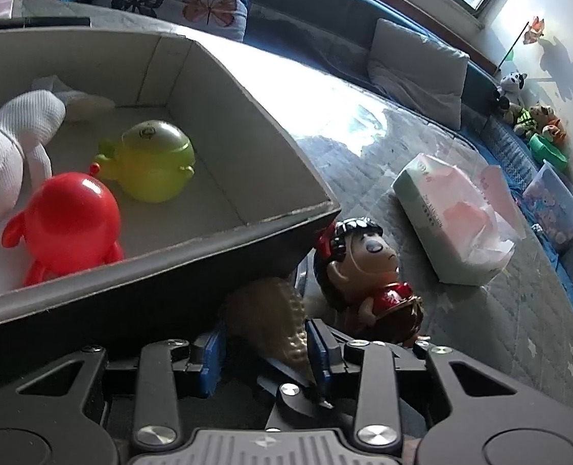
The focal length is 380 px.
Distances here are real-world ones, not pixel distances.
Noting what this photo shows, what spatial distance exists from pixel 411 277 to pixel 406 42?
5.871 ft

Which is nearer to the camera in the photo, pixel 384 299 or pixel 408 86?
pixel 384 299

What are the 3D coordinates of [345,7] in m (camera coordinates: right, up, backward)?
(0.304, 1.116, -1.631)

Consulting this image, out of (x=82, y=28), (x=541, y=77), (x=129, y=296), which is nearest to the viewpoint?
(x=129, y=296)

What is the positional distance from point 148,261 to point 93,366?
2.03 inches

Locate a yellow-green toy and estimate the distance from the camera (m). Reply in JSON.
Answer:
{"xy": [156, 164], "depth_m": 0.197}

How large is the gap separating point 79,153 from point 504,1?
10.655ft

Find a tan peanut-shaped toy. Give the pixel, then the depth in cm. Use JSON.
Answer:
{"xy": [270, 320], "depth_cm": 17.5}

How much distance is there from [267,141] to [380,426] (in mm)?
195

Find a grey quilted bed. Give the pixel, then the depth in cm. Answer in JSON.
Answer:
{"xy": [494, 326], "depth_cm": 32.5}

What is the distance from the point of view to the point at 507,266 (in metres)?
0.42

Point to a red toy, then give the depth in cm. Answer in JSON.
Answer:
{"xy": [71, 228], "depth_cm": 14.6}

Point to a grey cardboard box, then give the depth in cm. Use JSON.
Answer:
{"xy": [143, 263], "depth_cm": 12.4}

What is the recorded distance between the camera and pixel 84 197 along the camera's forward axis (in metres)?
0.15

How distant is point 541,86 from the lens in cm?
194.1

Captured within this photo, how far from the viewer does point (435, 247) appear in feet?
1.06

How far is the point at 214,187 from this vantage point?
0.27m

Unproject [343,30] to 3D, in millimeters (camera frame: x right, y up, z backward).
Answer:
(299, 1016, -1707)

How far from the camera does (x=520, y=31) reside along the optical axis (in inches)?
82.16

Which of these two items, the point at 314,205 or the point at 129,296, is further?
the point at 314,205

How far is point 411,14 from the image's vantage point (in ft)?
6.81

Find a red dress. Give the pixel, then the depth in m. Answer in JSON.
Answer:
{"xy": [391, 296], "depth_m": 0.215}

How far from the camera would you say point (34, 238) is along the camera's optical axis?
5.60 inches
